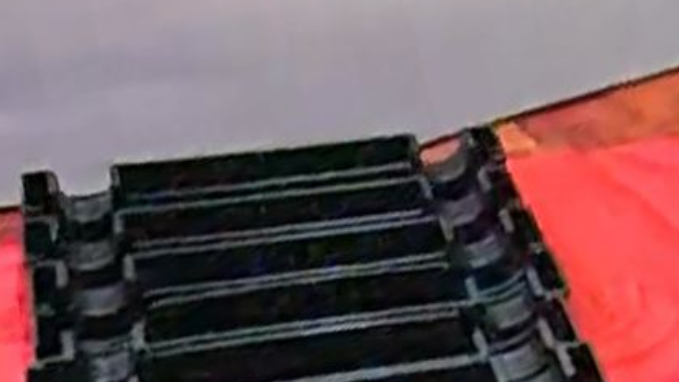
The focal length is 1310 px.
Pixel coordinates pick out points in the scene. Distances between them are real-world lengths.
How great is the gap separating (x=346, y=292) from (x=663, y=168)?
17.4 centimetres

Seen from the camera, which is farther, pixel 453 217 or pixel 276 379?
pixel 453 217

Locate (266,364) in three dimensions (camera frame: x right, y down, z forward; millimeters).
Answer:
(-26, 61, 469)

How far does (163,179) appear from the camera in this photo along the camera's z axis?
533mm

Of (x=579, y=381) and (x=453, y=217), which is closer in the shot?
(x=579, y=381)

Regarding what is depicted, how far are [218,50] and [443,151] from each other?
0.39 metres

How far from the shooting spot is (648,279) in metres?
0.53

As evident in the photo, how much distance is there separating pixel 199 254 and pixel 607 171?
0.19 metres

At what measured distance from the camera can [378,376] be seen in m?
0.47

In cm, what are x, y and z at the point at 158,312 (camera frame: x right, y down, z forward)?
(-6.6, 4.4, 48.6)

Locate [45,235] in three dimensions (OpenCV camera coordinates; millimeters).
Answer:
(-114, 17, 516)

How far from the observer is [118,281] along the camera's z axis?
1.632ft

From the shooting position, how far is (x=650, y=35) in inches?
34.58

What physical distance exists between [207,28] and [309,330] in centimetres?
48.2

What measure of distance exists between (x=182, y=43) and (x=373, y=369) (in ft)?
1.71

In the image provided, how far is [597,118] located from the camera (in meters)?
0.62

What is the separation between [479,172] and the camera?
0.54m

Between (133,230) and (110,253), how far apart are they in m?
0.01

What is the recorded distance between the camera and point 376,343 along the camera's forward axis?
48.2cm

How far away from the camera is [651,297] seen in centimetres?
52.6
